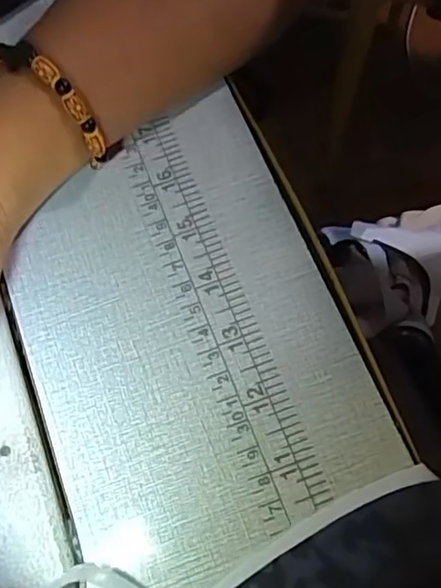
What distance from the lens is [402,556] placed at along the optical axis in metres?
0.179

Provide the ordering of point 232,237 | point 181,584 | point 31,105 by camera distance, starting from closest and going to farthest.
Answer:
point 181,584, point 31,105, point 232,237

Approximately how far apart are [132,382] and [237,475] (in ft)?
0.172

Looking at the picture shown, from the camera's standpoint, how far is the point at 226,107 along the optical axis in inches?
10.33

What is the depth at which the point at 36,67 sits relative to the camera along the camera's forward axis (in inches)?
8.12

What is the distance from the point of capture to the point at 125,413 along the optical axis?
0.691ft

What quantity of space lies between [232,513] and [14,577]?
0.079 m

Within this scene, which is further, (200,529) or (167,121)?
(167,121)

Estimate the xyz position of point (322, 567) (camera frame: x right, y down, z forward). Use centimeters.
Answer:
(3.3, 9.0, 18.1)

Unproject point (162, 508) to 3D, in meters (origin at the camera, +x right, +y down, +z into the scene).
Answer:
(-0.021, 0.077, 0.197)

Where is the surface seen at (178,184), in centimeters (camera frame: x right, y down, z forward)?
(-1.9, -4.6, 24.8)

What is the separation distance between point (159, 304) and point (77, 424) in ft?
0.187

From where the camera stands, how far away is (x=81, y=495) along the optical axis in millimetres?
198

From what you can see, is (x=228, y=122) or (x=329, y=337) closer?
(x=329, y=337)

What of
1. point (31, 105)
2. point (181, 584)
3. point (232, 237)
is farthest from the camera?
point (232, 237)

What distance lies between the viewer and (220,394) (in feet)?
0.700

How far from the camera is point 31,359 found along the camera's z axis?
0.218 meters

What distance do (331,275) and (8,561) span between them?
0.163 meters

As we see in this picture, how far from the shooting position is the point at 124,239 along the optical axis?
23.9cm

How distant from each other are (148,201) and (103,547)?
13.9 centimetres

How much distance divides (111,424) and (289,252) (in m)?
0.099

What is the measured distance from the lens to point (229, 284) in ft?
0.756

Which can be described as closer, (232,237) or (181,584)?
(181,584)
